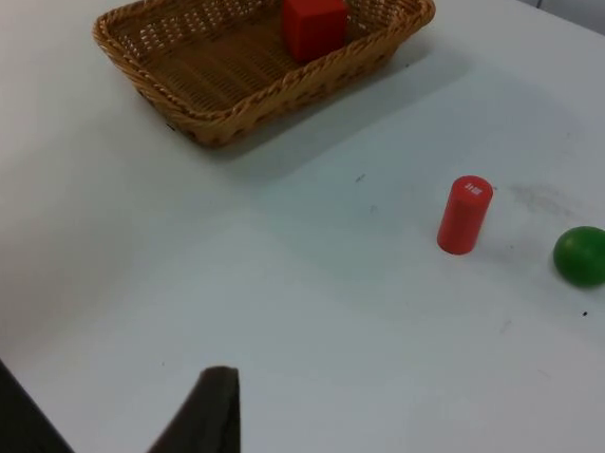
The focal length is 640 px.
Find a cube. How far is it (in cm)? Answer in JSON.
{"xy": [313, 20], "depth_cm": 60.4}
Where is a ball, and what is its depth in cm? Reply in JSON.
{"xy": [579, 256], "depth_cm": 46.2}
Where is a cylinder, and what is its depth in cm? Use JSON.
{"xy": [464, 216], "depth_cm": 47.0}
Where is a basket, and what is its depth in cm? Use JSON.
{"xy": [278, 96], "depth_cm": 54.3}
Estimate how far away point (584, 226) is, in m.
0.476
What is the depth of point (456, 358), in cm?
44.0
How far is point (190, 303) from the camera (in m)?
0.470
